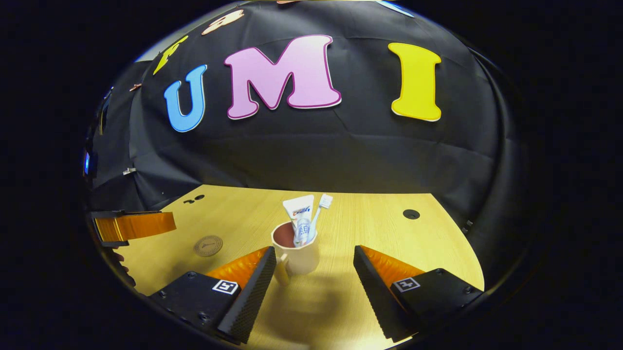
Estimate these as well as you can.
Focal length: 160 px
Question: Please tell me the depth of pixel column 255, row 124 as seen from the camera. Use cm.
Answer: ~44.8 cm.

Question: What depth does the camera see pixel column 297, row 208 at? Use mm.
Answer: ~231 mm.

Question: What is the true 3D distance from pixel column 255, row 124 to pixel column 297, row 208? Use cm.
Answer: ~36.5 cm.

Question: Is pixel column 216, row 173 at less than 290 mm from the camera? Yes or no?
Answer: No.

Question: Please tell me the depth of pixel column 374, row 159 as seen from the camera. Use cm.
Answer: ~45.5 cm.

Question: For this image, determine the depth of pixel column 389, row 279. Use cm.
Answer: ~7.4 cm.

